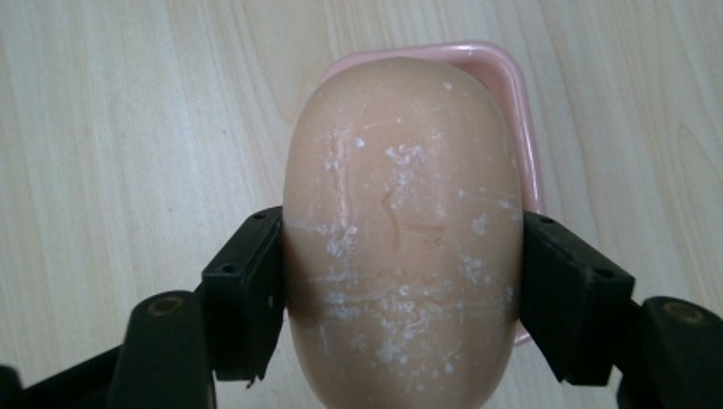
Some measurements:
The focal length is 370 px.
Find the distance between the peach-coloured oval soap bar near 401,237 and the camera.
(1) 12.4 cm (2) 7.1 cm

(2)

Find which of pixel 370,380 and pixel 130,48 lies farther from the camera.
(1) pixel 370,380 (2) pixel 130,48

(2)

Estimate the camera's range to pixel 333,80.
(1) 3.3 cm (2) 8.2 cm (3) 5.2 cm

(2)

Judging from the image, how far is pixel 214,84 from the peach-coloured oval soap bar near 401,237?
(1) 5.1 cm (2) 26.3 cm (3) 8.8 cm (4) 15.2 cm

(4)

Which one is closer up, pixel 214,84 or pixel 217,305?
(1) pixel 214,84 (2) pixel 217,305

(2)

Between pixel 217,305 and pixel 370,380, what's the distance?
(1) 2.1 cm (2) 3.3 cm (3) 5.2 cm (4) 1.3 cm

(2)

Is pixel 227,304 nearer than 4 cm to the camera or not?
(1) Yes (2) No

(2)

